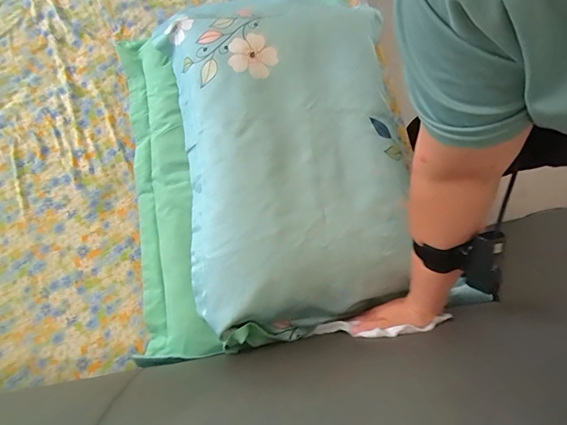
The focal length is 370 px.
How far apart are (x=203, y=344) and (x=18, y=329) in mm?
370

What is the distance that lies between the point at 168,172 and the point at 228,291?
264 millimetres

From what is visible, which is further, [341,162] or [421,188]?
[341,162]

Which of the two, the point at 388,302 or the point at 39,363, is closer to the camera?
the point at 388,302

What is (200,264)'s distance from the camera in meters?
0.587

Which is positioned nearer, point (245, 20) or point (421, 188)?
point (421, 188)

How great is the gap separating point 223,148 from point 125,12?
0.513 metres

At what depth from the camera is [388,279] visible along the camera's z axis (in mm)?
583

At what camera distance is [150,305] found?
673 mm

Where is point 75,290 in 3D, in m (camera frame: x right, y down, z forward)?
(-0.394, 0.147, 0.707)

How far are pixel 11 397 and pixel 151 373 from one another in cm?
20.8

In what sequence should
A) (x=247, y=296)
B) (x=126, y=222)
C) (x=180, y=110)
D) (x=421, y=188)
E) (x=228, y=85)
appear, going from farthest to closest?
(x=126, y=222) → (x=180, y=110) → (x=228, y=85) → (x=247, y=296) → (x=421, y=188)

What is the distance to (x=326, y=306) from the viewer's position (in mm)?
574

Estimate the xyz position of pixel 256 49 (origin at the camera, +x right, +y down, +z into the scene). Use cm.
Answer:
(-4.4, -27.3, 62.2)

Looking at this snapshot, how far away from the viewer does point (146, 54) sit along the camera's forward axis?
741 millimetres

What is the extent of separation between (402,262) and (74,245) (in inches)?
23.99

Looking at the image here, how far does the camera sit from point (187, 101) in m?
0.647

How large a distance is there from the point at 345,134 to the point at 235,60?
22.0cm

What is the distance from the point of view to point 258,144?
0.585 m

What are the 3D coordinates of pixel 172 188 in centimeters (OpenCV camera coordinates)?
(-19.9, -4.2, 66.9)

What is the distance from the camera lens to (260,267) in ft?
1.784

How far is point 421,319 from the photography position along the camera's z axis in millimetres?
527

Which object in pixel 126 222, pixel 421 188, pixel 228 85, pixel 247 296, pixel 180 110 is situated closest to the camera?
pixel 421 188
